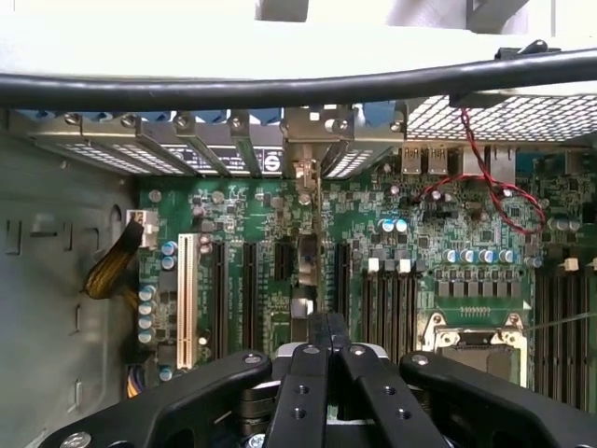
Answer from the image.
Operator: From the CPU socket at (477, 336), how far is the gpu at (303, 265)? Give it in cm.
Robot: As the crow flies, the CPU socket at (477, 336) to the gpu at (303, 265) is 15.0cm.
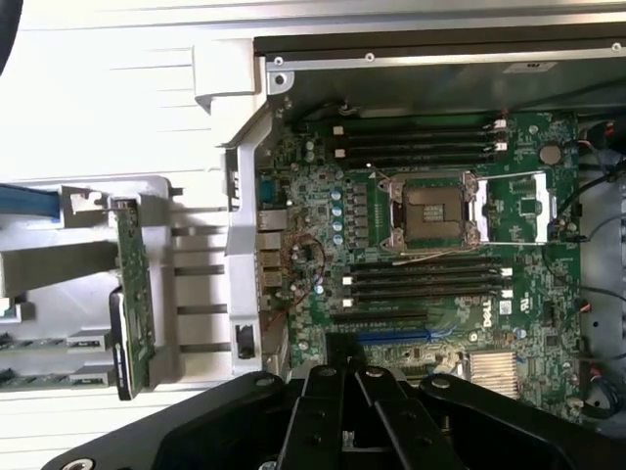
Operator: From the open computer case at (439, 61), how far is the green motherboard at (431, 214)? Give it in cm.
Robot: As the crow flies, the open computer case at (439, 61) to the green motherboard at (431, 214) is 17.3cm.
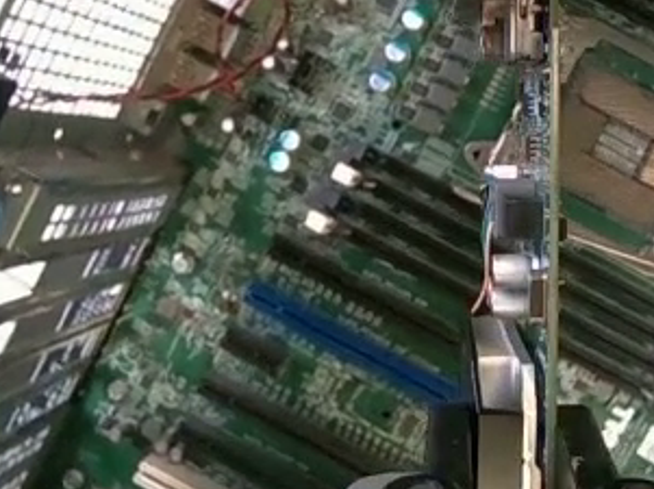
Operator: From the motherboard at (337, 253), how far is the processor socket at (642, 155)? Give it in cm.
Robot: As the crow flies, the motherboard at (337, 253) to the processor socket at (642, 155) is 12.2cm.
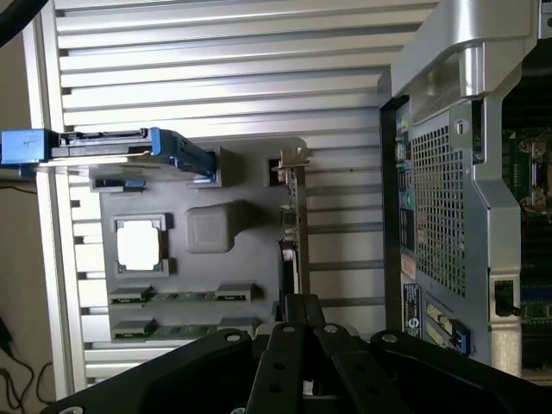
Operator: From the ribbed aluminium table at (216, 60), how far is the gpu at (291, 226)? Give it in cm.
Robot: As the crow flies, the ribbed aluminium table at (216, 60) to the gpu at (291, 226) is 19.8cm.
